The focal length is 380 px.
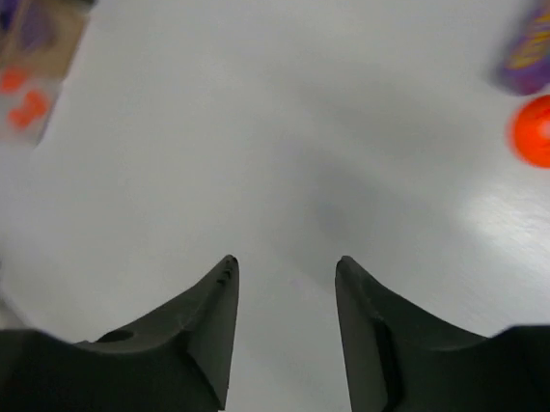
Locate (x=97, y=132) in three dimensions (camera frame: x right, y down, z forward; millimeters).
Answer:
(-183, -76, 399)

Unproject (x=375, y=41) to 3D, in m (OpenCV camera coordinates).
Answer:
(0.074, -0.122, 0.275)

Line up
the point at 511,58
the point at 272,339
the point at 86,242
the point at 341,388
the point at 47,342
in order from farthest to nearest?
the point at 86,242
the point at 272,339
the point at 341,388
the point at 511,58
the point at 47,342

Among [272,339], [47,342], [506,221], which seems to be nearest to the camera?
[47,342]

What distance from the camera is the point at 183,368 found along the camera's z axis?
6.8 centimetres

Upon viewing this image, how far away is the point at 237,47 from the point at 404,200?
0.189 m

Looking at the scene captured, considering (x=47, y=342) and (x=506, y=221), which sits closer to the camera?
(x=47, y=342)

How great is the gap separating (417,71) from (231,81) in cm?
15.4

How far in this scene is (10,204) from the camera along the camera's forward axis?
46.9 cm

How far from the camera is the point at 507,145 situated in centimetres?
24.3

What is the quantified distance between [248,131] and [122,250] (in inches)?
7.38

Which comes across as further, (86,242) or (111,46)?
(86,242)

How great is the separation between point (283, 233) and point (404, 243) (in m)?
0.098

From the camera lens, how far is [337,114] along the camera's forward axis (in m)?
0.291

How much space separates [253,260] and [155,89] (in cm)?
18.7

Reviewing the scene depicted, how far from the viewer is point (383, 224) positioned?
28.2 centimetres

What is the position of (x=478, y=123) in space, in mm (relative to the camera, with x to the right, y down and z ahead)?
(138, -56, 250)

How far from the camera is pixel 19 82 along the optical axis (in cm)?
38.1

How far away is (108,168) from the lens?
396 mm

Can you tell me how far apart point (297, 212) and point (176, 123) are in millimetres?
145

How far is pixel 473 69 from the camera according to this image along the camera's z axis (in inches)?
9.79

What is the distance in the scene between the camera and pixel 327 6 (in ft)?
0.945

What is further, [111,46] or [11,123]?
[11,123]
